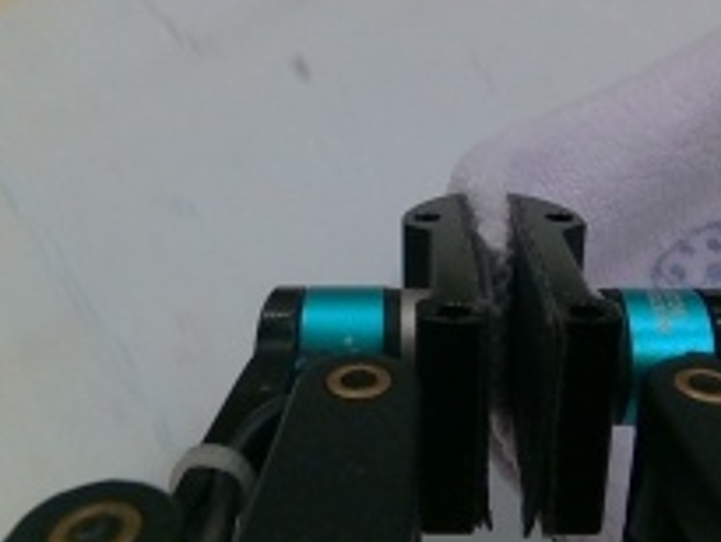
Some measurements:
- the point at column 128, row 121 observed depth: 9.1 inches
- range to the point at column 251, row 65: 9.4 inches
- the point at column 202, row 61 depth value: 9.5 inches
